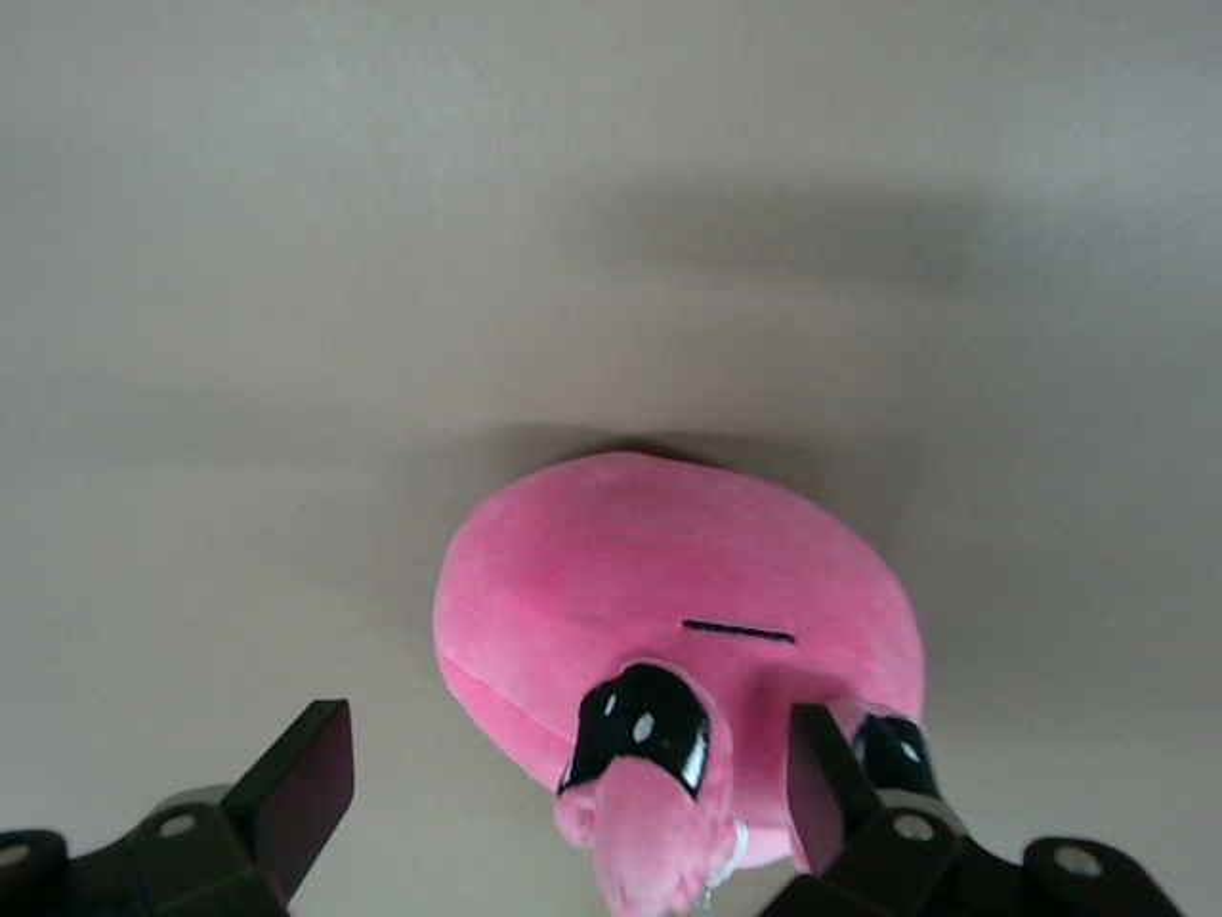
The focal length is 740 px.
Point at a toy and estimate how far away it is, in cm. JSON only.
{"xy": [638, 612], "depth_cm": 21.8}
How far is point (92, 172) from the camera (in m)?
0.286
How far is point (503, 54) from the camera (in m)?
0.269
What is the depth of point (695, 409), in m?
0.319
